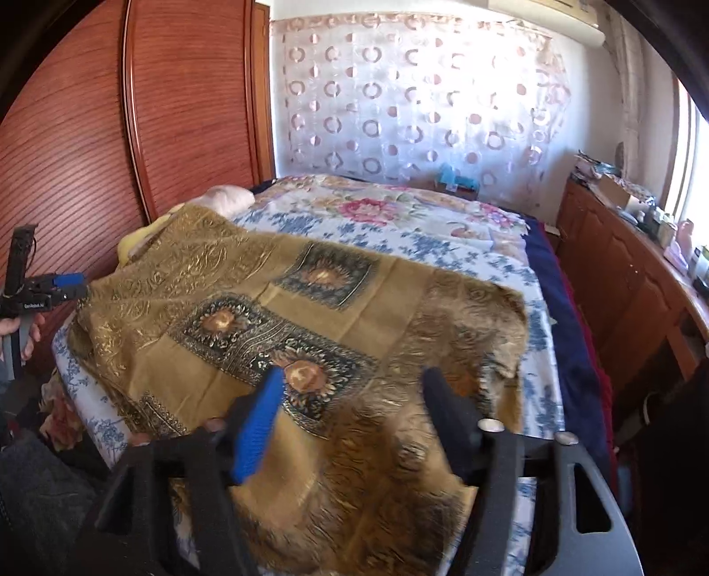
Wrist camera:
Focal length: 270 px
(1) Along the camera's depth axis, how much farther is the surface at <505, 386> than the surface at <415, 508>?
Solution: 8.3 cm
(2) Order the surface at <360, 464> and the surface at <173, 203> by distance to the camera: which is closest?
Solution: The surface at <360, 464>
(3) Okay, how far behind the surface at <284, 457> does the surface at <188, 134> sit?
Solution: 63.8 cm
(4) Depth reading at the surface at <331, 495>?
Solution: 14.0 cm
